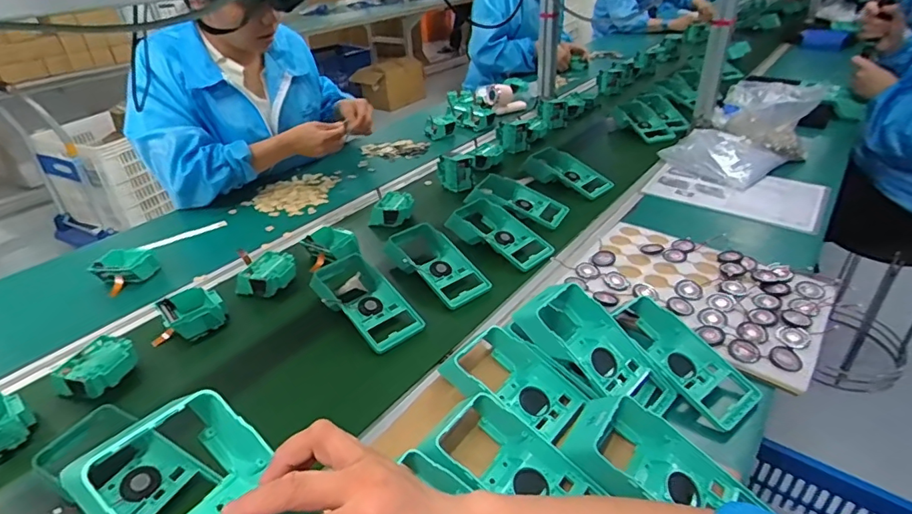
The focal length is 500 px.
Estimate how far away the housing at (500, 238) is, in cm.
86.8
